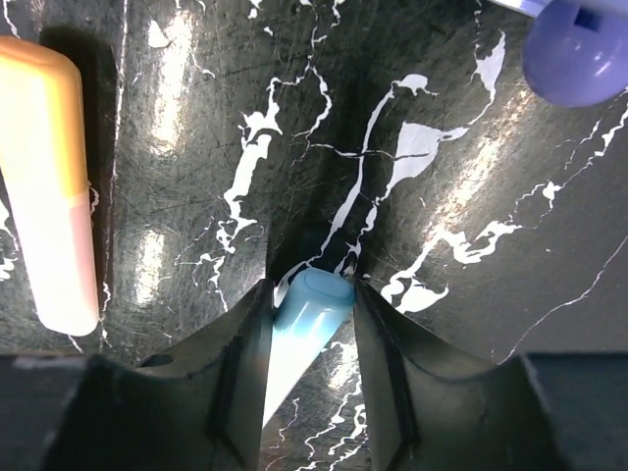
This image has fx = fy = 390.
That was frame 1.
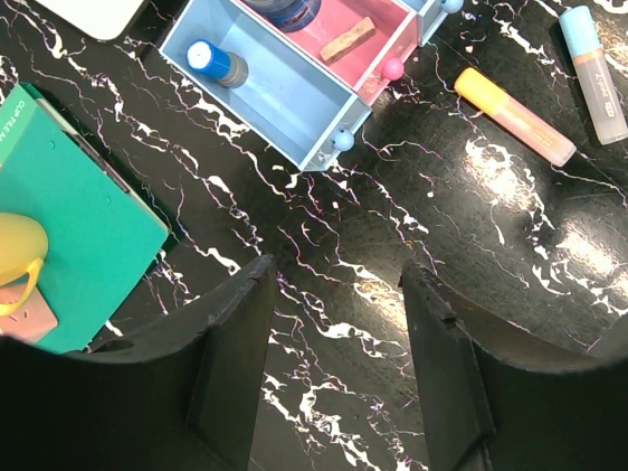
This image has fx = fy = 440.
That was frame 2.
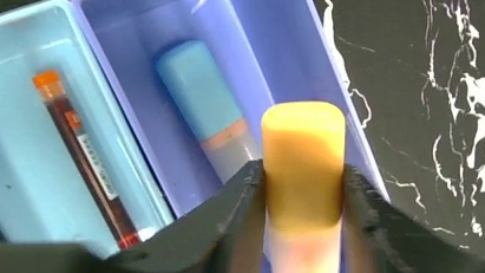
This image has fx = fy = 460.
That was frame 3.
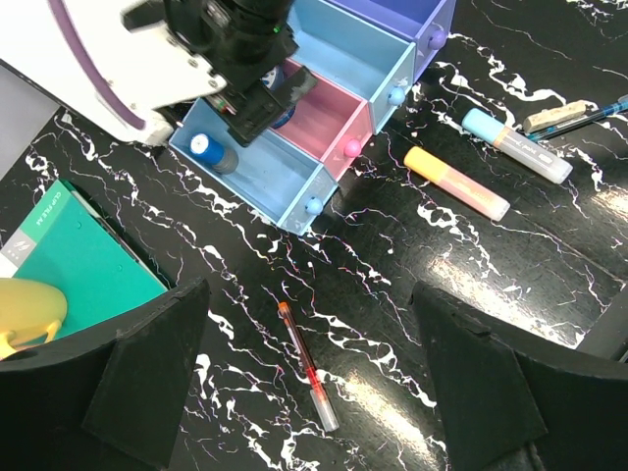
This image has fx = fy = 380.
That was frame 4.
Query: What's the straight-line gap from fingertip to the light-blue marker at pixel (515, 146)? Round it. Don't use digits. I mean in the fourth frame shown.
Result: Thirty-four centimetres.
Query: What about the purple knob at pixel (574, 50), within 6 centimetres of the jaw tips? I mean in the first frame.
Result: No.
